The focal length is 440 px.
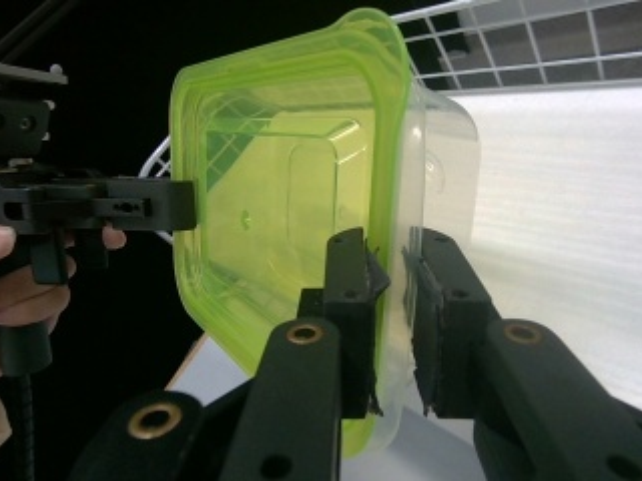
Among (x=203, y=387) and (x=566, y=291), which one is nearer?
(x=566, y=291)

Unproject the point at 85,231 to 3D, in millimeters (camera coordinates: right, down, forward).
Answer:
(-129, -5, 248)

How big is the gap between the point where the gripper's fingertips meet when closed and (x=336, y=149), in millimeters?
76

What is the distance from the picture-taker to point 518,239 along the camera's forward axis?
37.8cm

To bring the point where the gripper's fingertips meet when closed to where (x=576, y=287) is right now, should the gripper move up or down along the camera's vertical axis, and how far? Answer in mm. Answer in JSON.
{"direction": "down", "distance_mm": 31}

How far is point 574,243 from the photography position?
346 millimetres

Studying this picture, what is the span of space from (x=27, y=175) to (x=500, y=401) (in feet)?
0.804

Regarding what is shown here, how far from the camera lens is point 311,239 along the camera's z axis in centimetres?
19.1

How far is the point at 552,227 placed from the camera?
0.365 meters

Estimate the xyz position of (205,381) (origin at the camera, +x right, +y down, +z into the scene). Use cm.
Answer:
(-13.8, 17.1, 53.7)

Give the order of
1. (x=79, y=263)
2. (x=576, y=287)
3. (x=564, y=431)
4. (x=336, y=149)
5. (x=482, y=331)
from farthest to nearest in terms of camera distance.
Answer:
(x=576, y=287) > (x=79, y=263) > (x=336, y=149) > (x=482, y=331) > (x=564, y=431)

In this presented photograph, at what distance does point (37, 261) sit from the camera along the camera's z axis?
0.225m

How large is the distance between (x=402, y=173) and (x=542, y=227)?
0.328 meters

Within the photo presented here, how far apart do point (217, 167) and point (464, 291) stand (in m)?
0.163

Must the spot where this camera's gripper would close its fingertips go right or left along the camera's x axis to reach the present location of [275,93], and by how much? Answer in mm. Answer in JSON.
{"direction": "left", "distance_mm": 35}

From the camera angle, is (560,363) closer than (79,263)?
Yes

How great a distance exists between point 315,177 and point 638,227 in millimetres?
286

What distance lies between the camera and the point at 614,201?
1.122 ft

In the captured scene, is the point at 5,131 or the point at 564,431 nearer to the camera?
the point at 564,431

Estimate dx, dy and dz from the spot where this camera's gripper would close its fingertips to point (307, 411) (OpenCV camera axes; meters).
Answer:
(-0.018, 0.014, -0.060)

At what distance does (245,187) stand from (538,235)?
27.9cm

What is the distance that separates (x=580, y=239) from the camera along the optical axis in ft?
1.132

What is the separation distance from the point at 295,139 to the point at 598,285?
0.891 feet

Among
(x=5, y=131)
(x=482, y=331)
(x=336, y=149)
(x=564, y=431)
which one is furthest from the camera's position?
(x=5, y=131)

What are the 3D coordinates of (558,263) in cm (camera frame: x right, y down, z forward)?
(19.6, 1.9, 34.6)

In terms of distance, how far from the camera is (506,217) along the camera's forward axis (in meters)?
0.395

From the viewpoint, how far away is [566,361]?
0.059m
